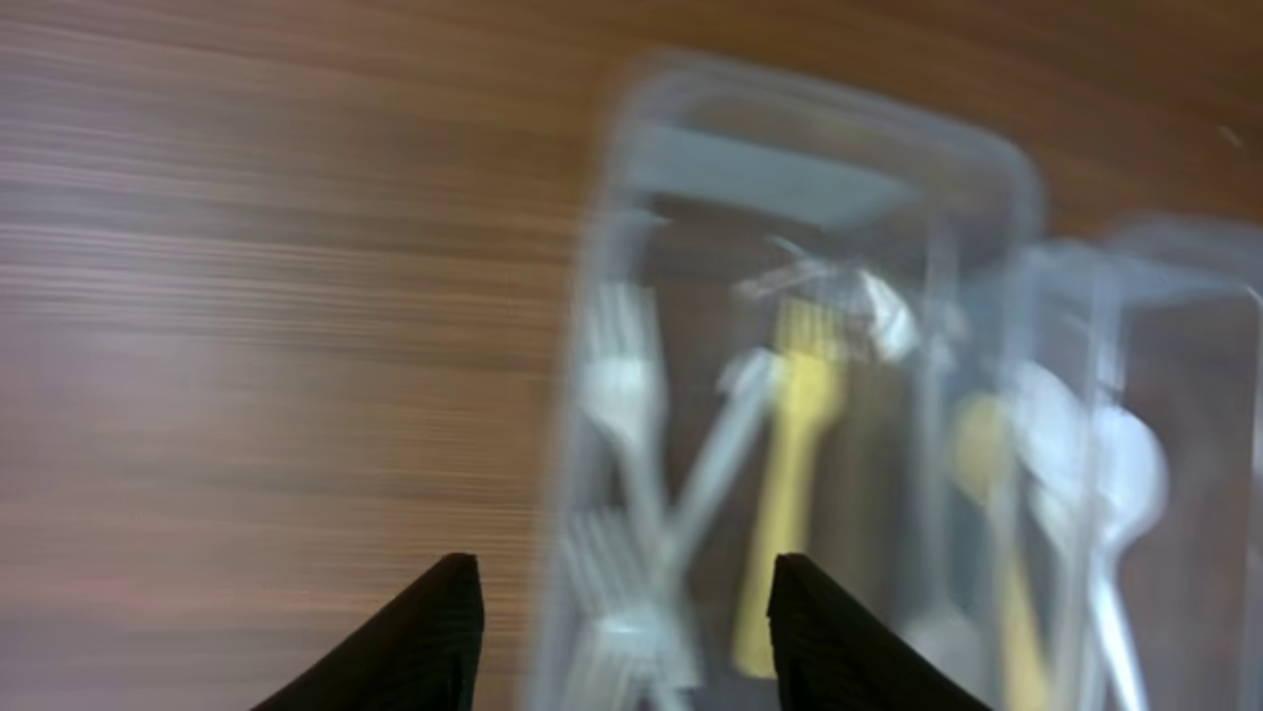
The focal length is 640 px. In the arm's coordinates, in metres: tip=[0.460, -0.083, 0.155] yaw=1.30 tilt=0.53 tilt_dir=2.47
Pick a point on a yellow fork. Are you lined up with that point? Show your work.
Yellow fork: at (810, 403)
Where the gripper would land: (537, 452)
Offset right in the picture ~ 0.120 m
Offset up in the picture ~ 0.019 m
Picture right, in the arm's axes = (cos(yaw), sin(yaw)) = (cos(1.30), sin(1.30)) = (0.267, 0.964)
Picture up, in the arm's axes = (-sin(yaw), cos(yaw)) = (-0.964, 0.267)
Move = offset right * picture right + offset up * picture up = 0.120 * (0.267, 0.964) + 0.019 * (-0.964, 0.267) = (0.014, 0.121) m
Goal = tip + move = (0.460, -0.083) + (0.014, 0.121) = (0.474, 0.038) m
Length of the move = sqrt(0.014**2 + 0.121**2) = 0.122 m
Lined up (within 0.02 m)? 0.122 >= 0.02, so no
